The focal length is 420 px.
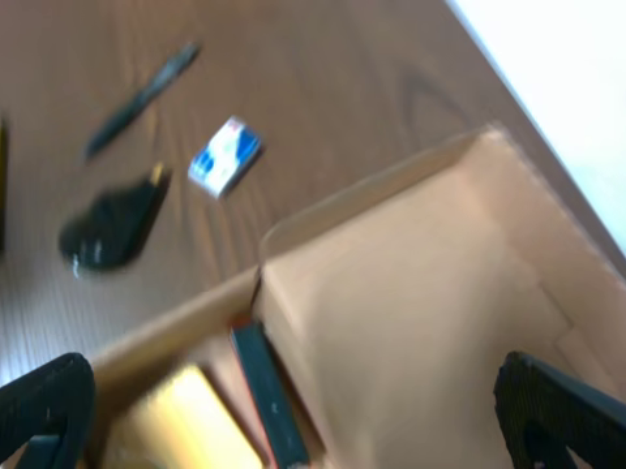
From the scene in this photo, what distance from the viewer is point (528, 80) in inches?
16.76

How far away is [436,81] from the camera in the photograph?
0.41 m

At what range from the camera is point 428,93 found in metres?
0.40

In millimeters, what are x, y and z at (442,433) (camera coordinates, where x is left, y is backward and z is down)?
(-60, -201, 93)

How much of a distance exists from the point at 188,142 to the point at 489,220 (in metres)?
0.23

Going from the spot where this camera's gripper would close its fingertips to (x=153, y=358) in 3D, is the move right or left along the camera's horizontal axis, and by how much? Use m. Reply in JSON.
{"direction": "left", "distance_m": 0.097}

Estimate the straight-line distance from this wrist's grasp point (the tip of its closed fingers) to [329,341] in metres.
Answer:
0.11

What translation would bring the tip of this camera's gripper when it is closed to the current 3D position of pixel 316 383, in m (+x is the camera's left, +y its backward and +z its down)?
(-0.007, -0.104, 0.036)

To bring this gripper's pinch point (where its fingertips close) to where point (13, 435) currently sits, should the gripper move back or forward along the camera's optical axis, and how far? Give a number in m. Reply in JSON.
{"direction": "back", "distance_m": 0.025}

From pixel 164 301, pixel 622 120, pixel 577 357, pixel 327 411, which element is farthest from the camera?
pixel 622 120

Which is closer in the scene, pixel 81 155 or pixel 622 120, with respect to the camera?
pixel 81 155

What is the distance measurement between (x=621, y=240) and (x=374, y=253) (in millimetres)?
290

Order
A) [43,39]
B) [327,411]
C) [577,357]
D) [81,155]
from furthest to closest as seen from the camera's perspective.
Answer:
[43,39] → [81,155] → [577,357] → [327,411]

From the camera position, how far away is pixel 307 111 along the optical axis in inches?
14.62

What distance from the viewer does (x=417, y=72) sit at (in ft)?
1.35

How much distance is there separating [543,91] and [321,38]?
0.726 ft

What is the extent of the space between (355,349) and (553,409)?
0.445 ft

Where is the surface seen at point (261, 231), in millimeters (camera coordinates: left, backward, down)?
(40, -325, -3)

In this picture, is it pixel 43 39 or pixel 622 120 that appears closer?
pixel 43 39

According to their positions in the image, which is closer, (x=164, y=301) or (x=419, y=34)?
(x=164, y=301)

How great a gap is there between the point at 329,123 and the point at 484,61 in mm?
185

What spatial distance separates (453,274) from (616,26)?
1.204 ft

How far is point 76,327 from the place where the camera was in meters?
0.28

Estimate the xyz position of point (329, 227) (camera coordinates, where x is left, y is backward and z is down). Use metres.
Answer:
(-0.008, -0.221, -0.004)

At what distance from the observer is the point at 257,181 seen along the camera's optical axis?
339mm

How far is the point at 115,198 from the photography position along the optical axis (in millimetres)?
296

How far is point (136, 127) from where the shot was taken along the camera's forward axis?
0.33 m
